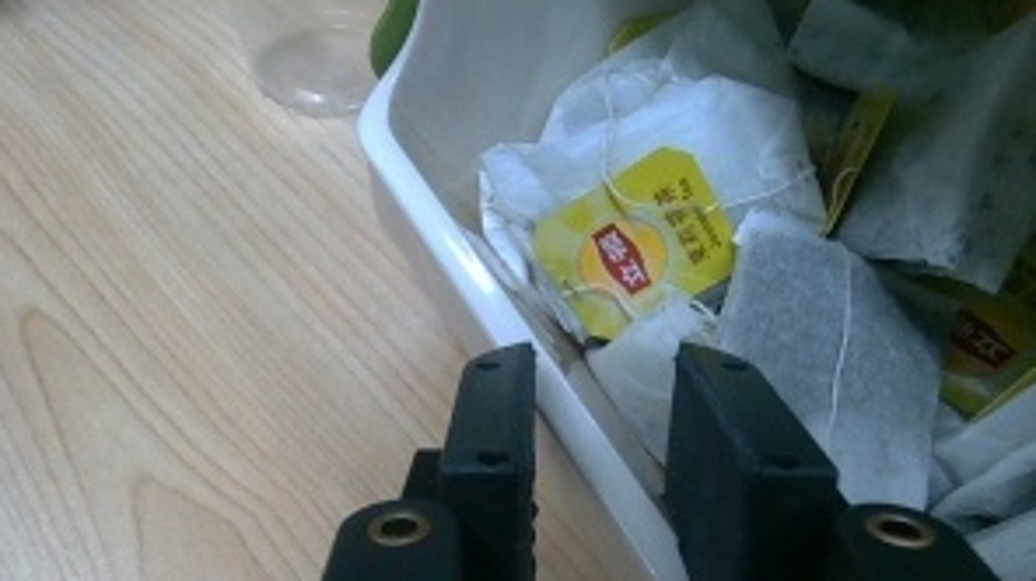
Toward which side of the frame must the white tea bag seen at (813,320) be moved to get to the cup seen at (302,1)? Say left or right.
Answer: left
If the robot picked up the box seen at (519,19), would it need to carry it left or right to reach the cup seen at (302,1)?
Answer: left
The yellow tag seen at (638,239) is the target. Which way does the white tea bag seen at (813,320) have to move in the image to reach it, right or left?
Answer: left
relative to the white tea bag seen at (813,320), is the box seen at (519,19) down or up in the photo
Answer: up
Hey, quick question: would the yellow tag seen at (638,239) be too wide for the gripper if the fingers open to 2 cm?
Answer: yes
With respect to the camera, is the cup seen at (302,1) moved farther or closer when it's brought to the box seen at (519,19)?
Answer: closer
